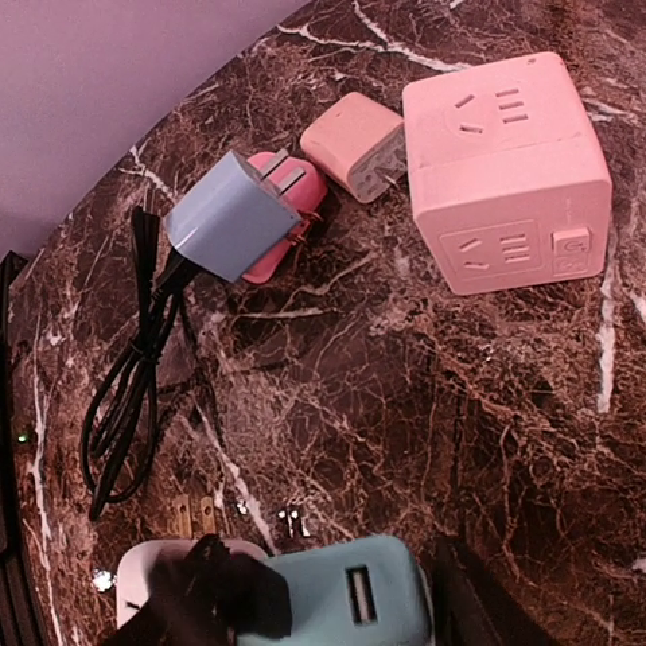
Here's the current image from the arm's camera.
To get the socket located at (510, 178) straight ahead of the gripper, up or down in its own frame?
up
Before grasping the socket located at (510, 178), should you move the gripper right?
yes
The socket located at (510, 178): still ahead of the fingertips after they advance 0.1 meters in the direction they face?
no
